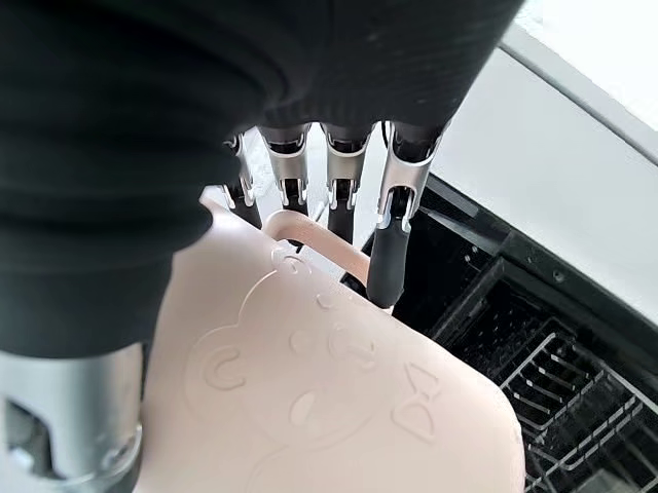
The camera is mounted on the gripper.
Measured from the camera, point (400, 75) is 6.2cm away.
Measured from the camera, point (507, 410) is 9.8cm away.
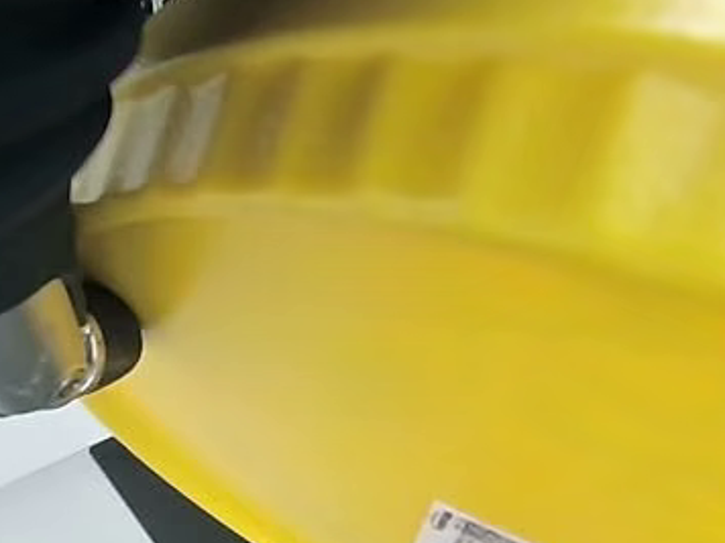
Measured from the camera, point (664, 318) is 7.9cm away.
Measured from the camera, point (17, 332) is 7.5cm away.
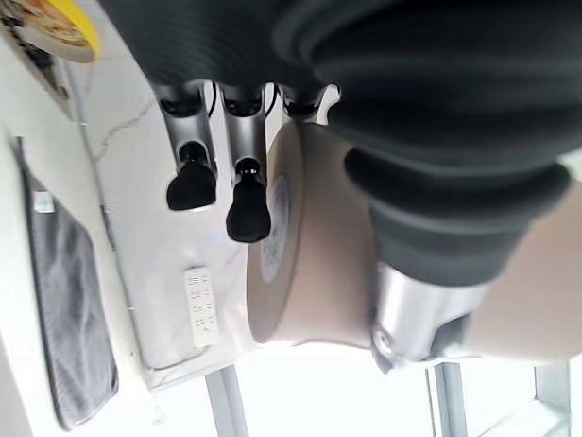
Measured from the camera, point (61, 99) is 56.6cm away.
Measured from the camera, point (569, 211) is 9.6cm away.
